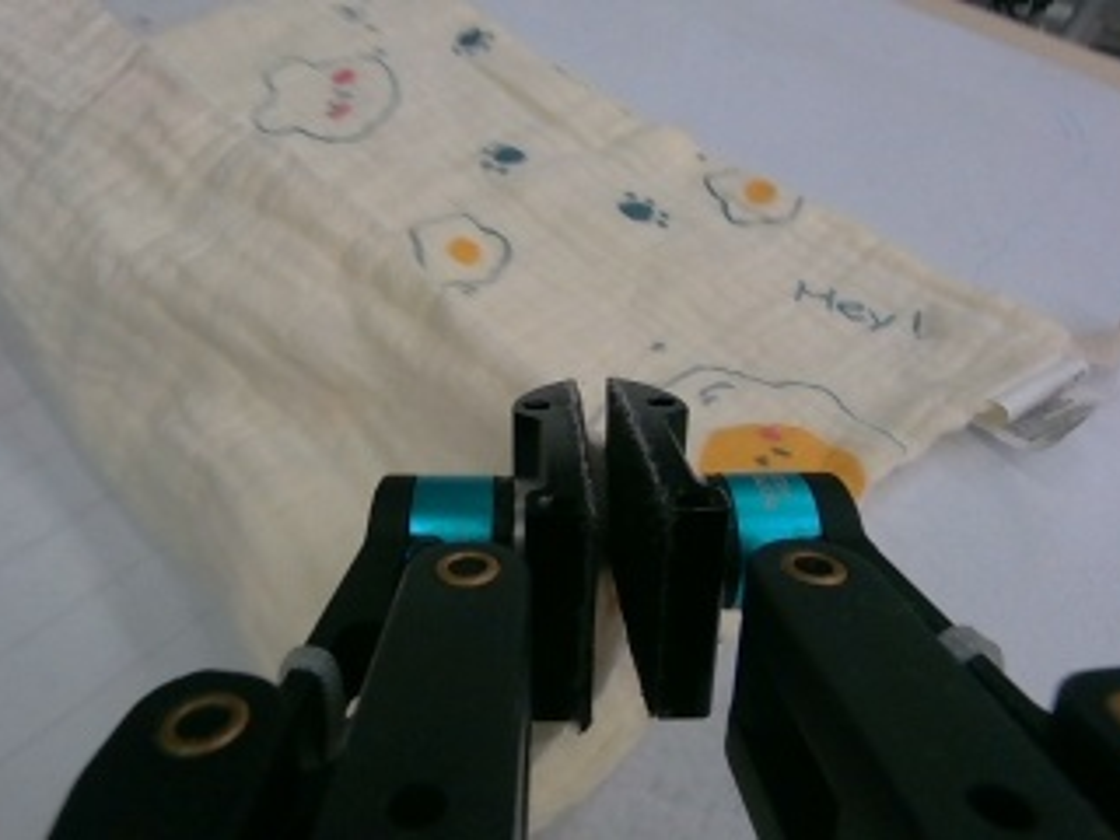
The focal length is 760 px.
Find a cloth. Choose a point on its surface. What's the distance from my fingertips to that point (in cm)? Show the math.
Where the fingertips would meet: pixel (573, 463), depth ~ 11.2 cm
Cloth: pixel (309, 222), depth ~ 20.6 cm
Forward = object depth - fingertip depth = 20.6 - 11.2 = 9.4 cm
Right of the fingertips ~ -6.4 cm
Down from the fingertips ~ -6.0 cm
Straight-line distance = sqrt(forward**2 + right**2 + down**2) = sqrt(9.4**2 + (-6.4)**2 + (-6.0)**2) = 12.9 cm
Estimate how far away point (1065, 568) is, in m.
0.162
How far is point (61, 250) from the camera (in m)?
0.204
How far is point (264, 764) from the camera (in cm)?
5.0
